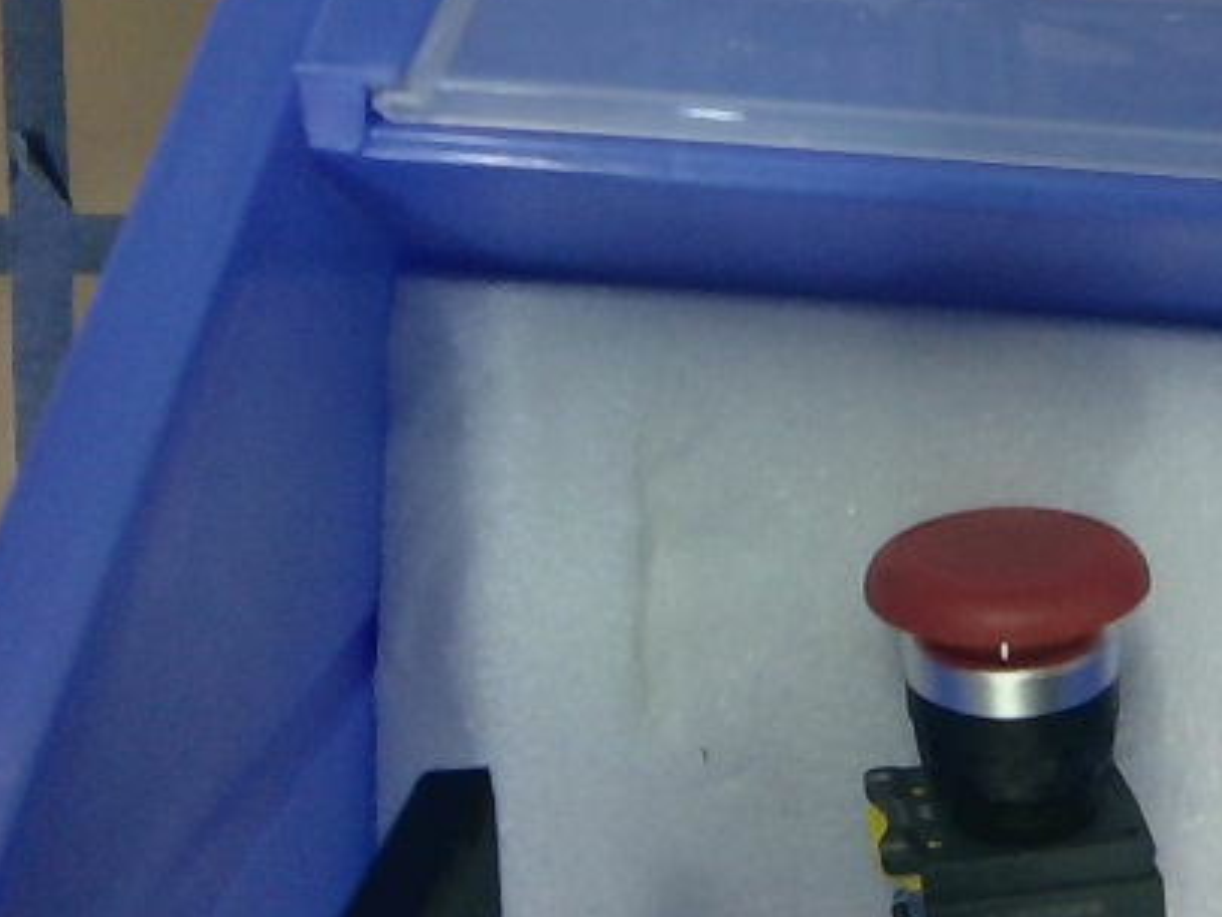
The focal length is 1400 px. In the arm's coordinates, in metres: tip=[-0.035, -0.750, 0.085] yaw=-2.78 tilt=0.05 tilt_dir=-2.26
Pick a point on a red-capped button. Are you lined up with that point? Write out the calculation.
Red-capped button: at (1000, 586)
Spot straight below the gripper: (873, 645)
Gap right in the image ≈ 0.014 m
Gap up in the image ≈ 0.018 m
Image right, in the arm's axes = (cos(yaw), sin(yaw)) = (cos(-2.78), sin(-2.78)) = (-0.935, -0.354)
Image up, in the arm's axes = (-sin(yaw), cos(yaw)) = (0.354, -0.935)
Move = gap right × image right + gap up × image up = 0.014 × (-0.935, -0.354) + 0.018 × (0.354, -0.935) = (-0.007, -0.022) m
Target = tip + move = (-0.035, -0.750) + (-0.007, -0.022) = (-0.042, -0.772) m
Distance to move = √((-0.007)² + (-0.022)²) = 0.023 m
Lined up (within 0.02 m)? 0.023 ≥ 0.02, so no
